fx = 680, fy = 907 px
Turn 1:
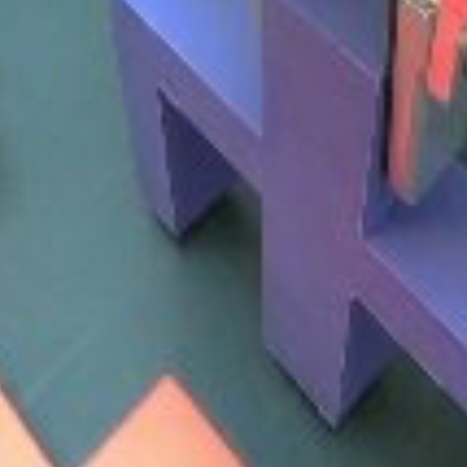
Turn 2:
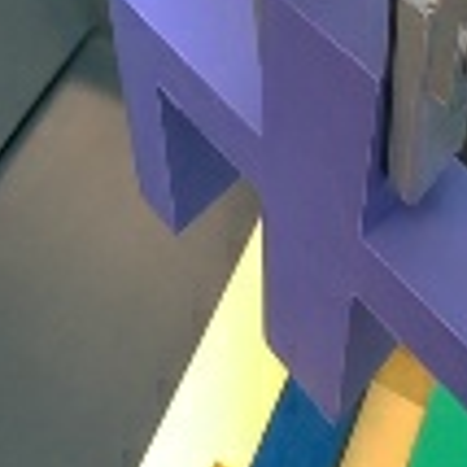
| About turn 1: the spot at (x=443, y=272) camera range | 139 mm |
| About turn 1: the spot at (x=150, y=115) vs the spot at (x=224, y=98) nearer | The spot at (x=224, y=98) |
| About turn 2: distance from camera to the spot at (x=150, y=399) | 454 mm |
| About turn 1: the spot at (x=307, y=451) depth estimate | 205 mm |
